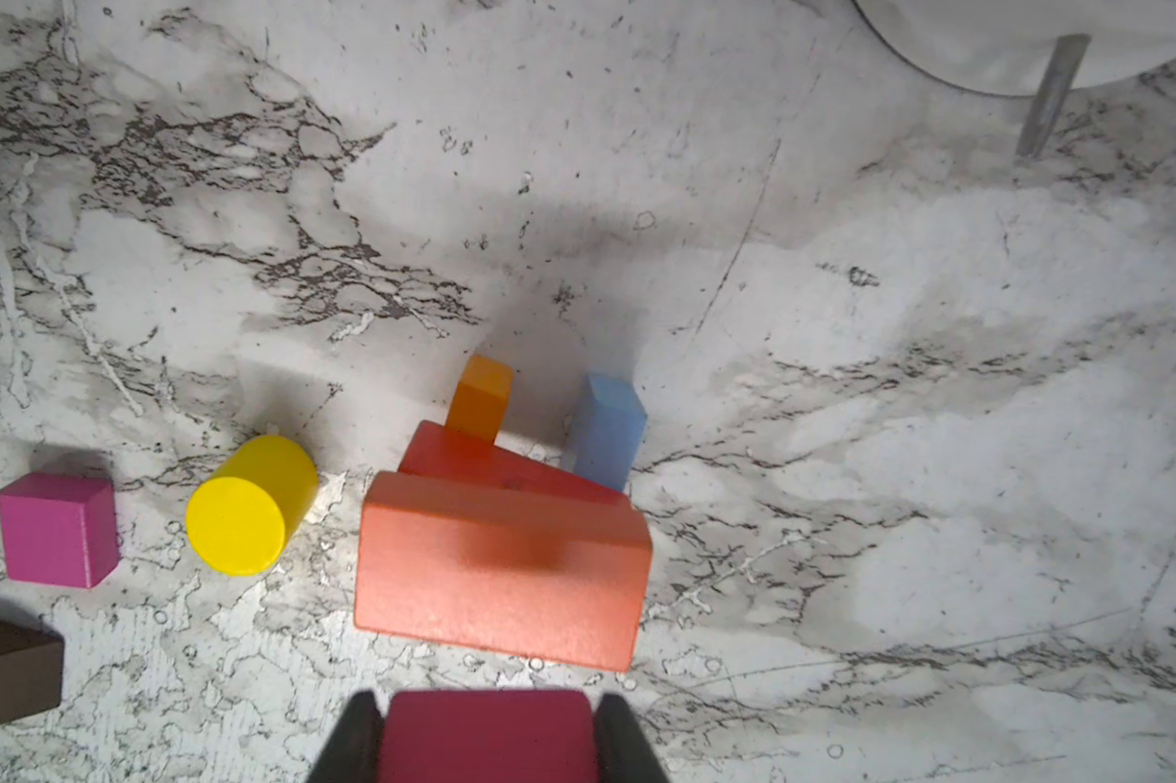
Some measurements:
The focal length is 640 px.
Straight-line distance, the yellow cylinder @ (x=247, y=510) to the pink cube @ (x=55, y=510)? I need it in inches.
2.9 in
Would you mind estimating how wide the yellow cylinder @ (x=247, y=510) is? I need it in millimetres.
27 mm
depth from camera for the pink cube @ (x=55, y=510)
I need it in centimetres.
20.5 cm
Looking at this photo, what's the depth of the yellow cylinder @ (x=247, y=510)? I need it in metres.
0.183 m
